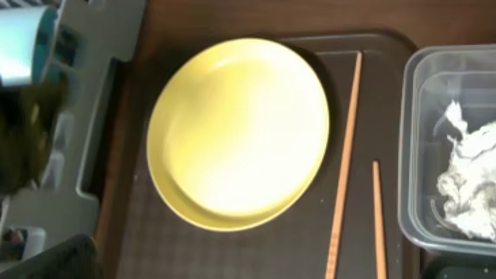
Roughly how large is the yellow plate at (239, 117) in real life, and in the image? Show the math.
Actual size: about 18.6 cm
Opposite edges: (237, 40), (237, 229)
Apparent size = 229 - 40 = 189 px
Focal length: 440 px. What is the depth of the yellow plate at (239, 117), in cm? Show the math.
Depth = focal length * actual size / apparent size = 440 * 18.6 / 189 = 43.3 cm
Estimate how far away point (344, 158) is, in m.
0.395
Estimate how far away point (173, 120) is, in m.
0.455
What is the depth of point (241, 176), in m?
0.418
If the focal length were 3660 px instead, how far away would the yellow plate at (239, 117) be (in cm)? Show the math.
Depth = focal length * actual size / apparent size = 3660 * 18.6 / 189 = 360.2 cm
